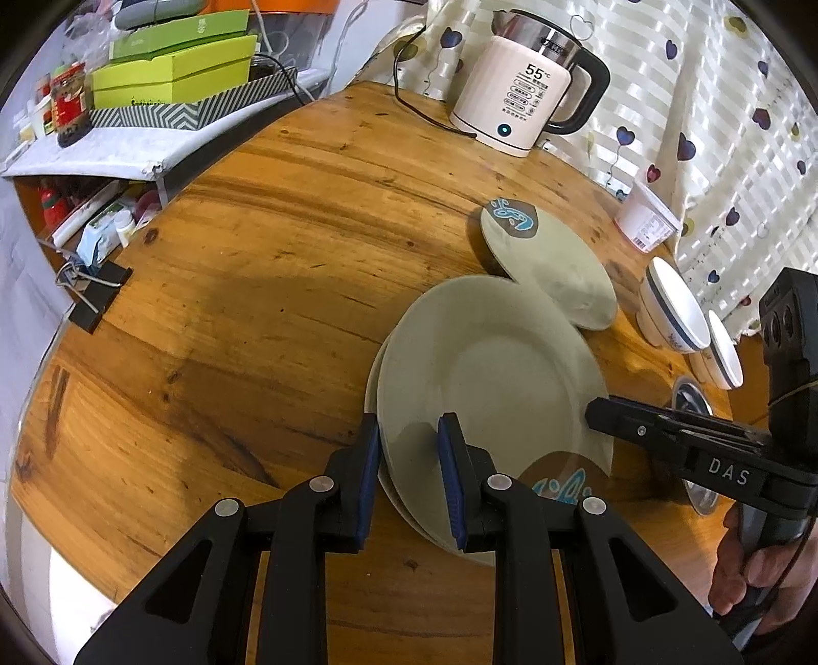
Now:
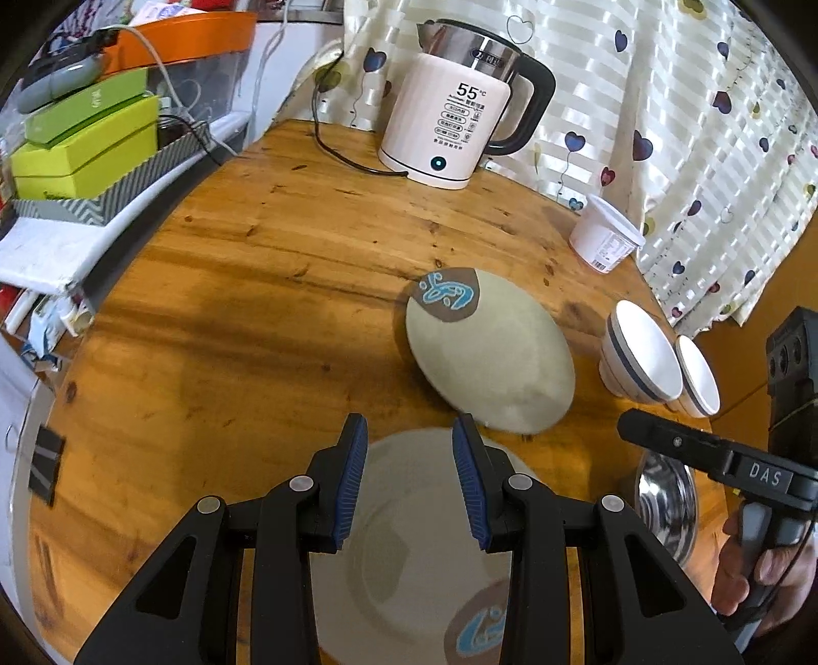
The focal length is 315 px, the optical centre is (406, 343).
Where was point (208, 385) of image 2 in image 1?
[301, 238]
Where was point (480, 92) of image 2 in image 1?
[545, 74]
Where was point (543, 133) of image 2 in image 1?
[597, 124]
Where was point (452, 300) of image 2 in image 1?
[516, 222]
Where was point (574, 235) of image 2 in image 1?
[619, 214]
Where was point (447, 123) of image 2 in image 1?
[515, 96]
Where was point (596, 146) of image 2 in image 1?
[645, 143]
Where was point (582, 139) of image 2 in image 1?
[631, 135]
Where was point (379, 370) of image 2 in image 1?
[454, 255]
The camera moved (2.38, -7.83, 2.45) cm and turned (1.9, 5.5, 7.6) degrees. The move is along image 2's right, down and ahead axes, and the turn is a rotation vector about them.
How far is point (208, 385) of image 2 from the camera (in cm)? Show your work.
Same point in image 1: (301, 238)
Lens distortion: too large to triangulate
Estimated depth ≈ 16.2 cm
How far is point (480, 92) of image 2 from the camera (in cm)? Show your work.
Same point in image 1: (545, 74)
Lens distortion: too large to triangulate
Estimated depth ≈ 28.5 cm
